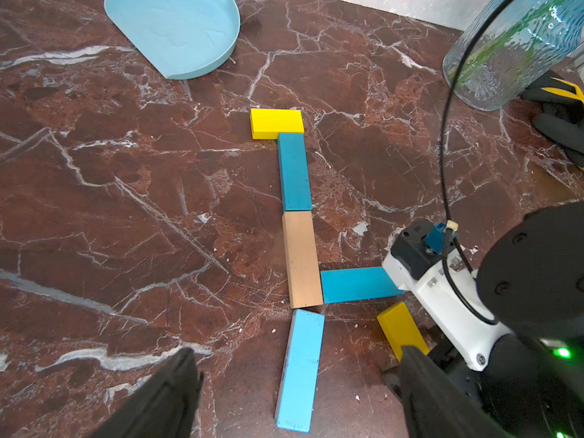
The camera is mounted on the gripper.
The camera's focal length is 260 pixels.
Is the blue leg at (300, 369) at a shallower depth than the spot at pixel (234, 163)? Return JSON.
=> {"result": true}
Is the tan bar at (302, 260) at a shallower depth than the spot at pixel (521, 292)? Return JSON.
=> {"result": false}
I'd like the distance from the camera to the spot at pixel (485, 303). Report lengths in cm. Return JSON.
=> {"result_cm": 11.5}
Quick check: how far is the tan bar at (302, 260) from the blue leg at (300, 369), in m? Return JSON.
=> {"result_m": 0.090}
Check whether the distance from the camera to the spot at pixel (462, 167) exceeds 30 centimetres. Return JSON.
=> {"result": true}
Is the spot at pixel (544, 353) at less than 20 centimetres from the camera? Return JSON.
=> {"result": true}
